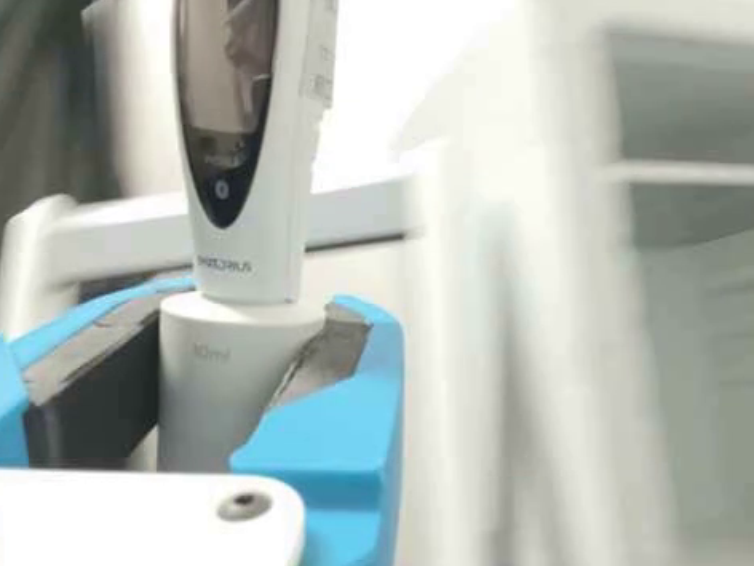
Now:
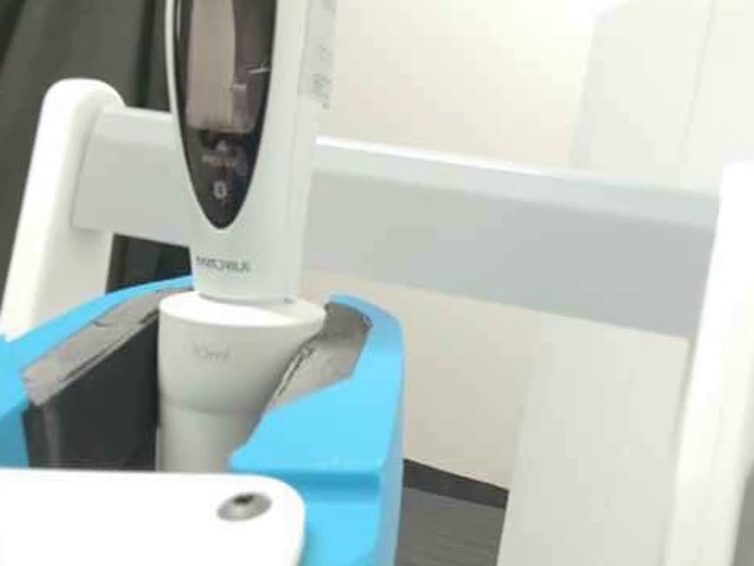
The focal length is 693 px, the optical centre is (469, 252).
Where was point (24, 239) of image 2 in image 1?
[12, 290]
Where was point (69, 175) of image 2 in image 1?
[40, 248]
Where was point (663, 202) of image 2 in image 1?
[386, 170]
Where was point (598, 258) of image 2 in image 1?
[358, 205]
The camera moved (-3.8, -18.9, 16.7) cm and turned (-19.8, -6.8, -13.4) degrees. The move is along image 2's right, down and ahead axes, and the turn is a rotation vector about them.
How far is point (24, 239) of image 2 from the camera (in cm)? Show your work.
Same point in image 1: (12, 290)
Lens distortion: small
Without the rotation = (12, 290) rotated by (19.8, 6.8, 13.4) degrees = (128, -48)
Parallax in y = -48 - 239 = -287 px
Pixels from centre = -48 - 252 = -300 px
Depth = (focal length * move down - pixels from centre * move ahead) / parallax = (693 * (-18.9) - (-300) * 16.7) / (-287) = (-13097.7 - (-5010)) / (-287) = -8087.7 / (-287) = 28.2 cm
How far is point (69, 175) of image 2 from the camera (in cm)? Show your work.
Same point in image 1: (40, 248)
Lens distortion: small
Without the rotation = (40, 248) rotated by (19.8, 6.8, 13.4) degrees = (156, -87)
Parallax in y = -87 - 175 = -262 px
Pixels from centre = -87 - 252 = -339 px
Depth = (focal length * move down - pixels from centre * move ahead) / parallax = (693 * (-18.9) - (-339) * 16.7) / (-262) = (-13097.7 - (-5661.3)) / (-262) = -7436.4 / (-262) = 28.4 cm
